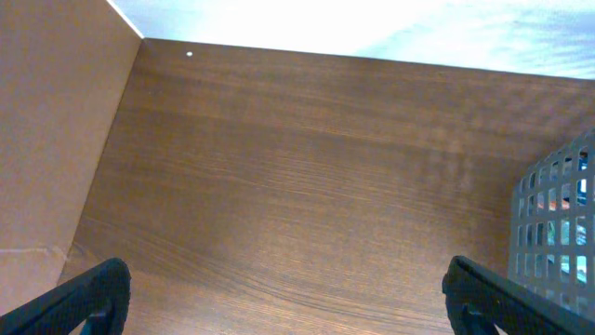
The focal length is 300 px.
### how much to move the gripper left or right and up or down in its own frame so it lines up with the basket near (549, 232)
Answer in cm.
Move 28.2 centimetres right and 14.0 centimetres down.

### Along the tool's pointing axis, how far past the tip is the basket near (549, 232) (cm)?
Still 20.0 centimetres.

